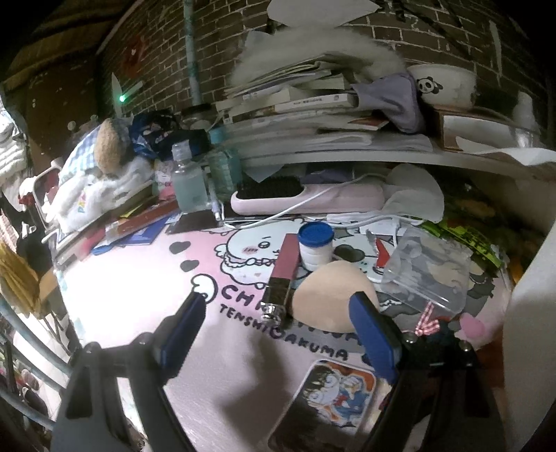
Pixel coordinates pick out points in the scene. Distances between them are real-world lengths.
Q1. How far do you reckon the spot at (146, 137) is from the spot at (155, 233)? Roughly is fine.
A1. approximately 16 centimetres

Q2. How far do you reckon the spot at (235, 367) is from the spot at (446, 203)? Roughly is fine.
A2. approximately 31 centimetres

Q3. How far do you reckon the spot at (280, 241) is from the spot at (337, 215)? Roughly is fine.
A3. approximately 8 centimetres

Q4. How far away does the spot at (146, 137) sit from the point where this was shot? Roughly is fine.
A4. approximately 27 centimetres

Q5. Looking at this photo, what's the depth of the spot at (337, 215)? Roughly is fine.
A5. approximately 25 centimetres

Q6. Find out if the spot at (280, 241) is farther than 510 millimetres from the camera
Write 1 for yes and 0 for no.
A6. 0

